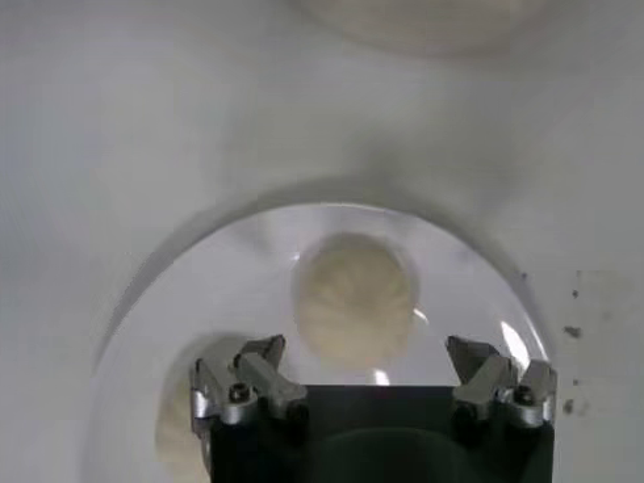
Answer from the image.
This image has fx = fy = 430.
the baozi width ... 0.085 metres.
d(the plate seen at (x=224, y=284), the baozi seen at (x=355, y=301)) ... 0.092 metres.
the baozi camera distance ... 0.307 metres.
